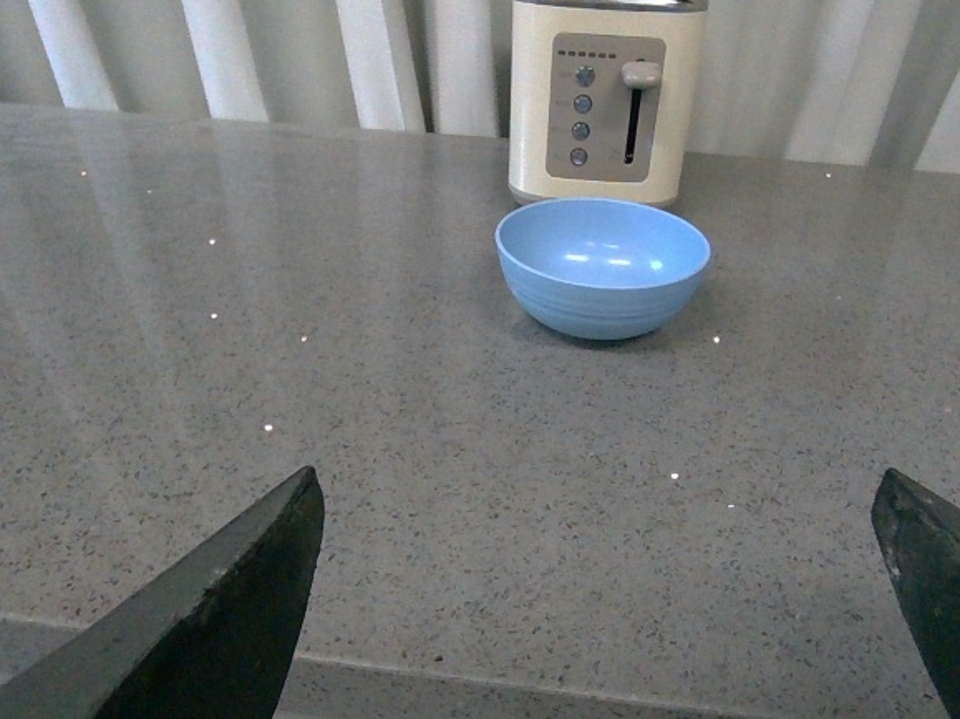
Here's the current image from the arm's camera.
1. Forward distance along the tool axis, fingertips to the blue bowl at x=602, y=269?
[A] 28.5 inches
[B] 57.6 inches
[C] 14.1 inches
[C]
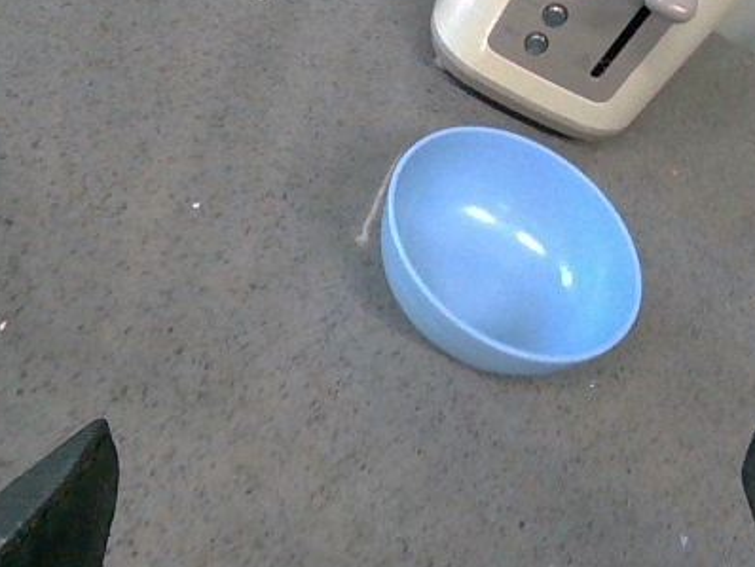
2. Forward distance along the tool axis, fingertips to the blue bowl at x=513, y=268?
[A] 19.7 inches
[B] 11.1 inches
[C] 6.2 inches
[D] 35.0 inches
[B]
